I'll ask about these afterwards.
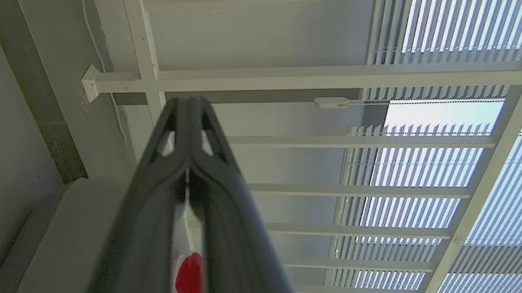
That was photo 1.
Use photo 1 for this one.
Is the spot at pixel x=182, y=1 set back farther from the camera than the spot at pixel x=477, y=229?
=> No.
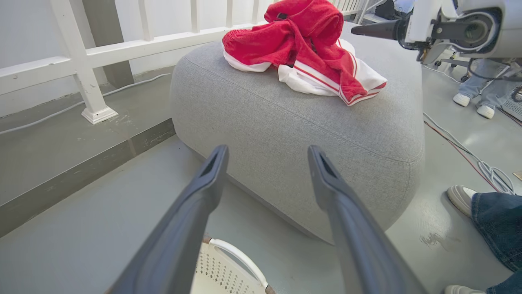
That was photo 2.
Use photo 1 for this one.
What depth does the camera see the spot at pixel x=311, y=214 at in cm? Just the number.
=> 139
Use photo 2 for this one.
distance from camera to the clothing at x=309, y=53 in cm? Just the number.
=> 33
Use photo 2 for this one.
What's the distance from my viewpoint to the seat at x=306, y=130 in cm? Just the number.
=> 33
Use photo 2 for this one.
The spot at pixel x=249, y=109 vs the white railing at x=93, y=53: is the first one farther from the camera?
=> No.
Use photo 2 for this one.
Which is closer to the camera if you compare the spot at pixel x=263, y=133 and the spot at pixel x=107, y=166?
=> spot at pixel x=263, y=133
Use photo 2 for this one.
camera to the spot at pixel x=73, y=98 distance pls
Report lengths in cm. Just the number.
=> 63
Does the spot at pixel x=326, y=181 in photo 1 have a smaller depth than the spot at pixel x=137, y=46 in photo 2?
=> No.
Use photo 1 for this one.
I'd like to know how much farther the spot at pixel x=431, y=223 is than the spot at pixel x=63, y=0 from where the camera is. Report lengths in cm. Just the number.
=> 63
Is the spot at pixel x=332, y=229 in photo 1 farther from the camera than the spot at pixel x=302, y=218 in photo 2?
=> Yes.
